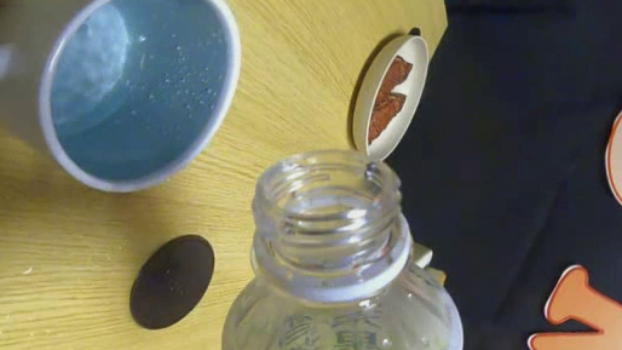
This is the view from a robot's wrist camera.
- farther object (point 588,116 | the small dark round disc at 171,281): Point 588,116
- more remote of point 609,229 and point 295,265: Point 609,229
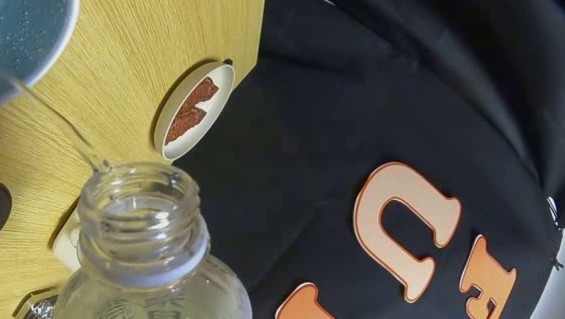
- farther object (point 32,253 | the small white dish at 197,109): The small white dish at 197,109
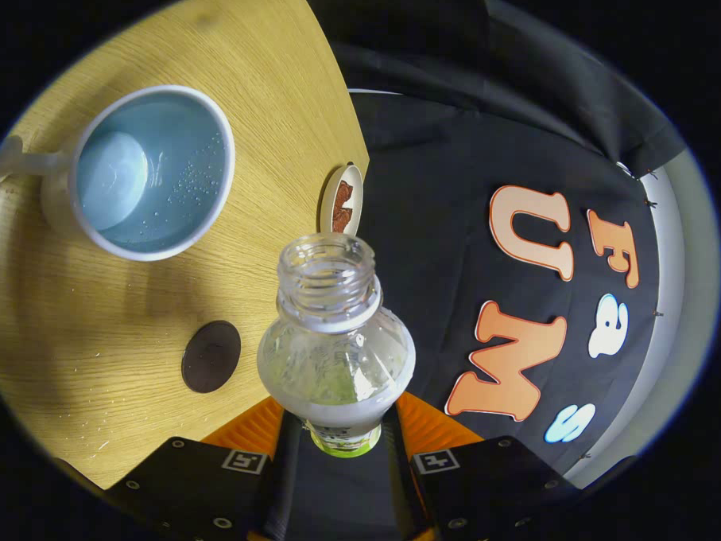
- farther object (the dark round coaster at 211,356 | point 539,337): Point 539,337
